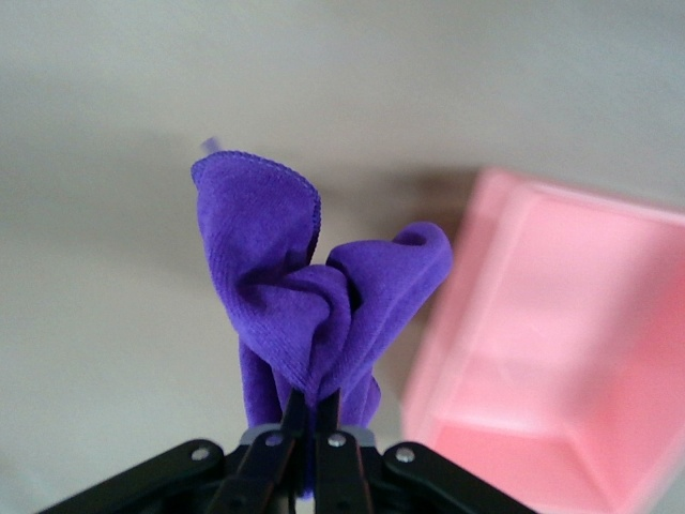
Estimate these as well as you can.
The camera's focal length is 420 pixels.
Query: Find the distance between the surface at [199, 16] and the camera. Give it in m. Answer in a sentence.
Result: The camera is separated from the surface at [199, 16] by 0.321 meters.
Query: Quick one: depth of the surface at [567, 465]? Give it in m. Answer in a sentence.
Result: The estimated depth of the surface at [567, 465] from the camera is 0.480 meters.
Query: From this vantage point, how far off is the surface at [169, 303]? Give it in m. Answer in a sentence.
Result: Along the camera's viewing axis, the surface at [169, 303] is 0.431 meters out.
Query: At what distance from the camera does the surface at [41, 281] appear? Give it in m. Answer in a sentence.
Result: From the lens, the surface at [41, 281] is about 0.418 meters away.
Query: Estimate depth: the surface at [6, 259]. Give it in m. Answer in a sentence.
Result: In camera coordinates, the surface at [6, 259] has a depth of 0.407 meters.
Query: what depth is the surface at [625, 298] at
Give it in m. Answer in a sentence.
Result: From the viewpoint of this photo, the surface at [625, 298] is 0.429 meters away.
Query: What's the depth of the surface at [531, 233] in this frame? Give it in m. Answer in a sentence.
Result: The z-distance from the camera to the surface at [531, 233] is 0.398 meters.
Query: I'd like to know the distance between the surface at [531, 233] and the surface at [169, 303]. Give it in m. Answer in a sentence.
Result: The vector from the surface at [531, 233] to the surface at [169, 303] has a length of 0.371 meters.
